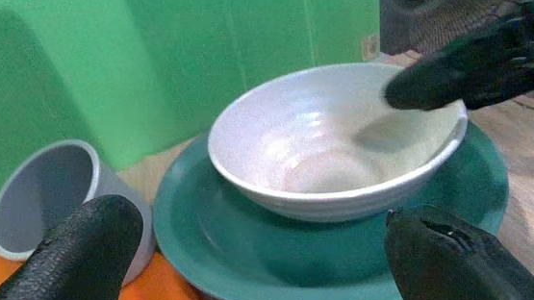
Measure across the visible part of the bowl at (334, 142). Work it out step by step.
Actual size ≈ 14.1 cm
Endpoints: (216, 169), (466, 114)
Size in pixels = sqrt((466 - 216)^2 + (169 - 114)^2) = 256 px
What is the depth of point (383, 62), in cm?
42.4
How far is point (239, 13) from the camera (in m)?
0.363
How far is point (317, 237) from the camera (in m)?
0.254
